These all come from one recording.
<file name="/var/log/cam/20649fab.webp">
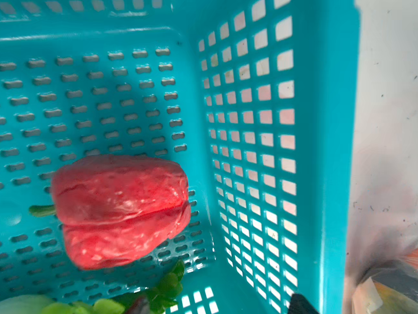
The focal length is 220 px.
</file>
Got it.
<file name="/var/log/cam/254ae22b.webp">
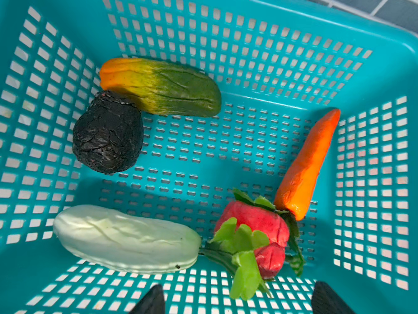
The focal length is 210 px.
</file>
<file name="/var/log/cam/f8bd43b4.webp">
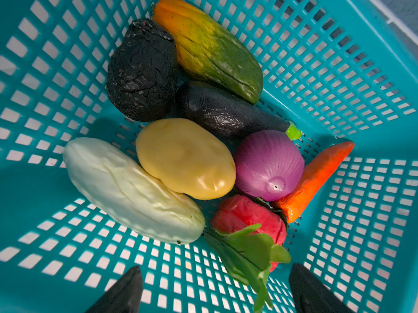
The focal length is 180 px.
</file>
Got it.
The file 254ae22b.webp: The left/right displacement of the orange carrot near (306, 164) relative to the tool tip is 79 mm to the right.
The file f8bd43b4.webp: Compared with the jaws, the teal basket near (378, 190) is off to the right.
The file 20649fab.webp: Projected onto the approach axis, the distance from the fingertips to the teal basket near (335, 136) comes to 22 mm.
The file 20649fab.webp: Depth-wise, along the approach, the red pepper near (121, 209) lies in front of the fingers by 37 mm.
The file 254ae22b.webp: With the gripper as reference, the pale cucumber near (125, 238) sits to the left.
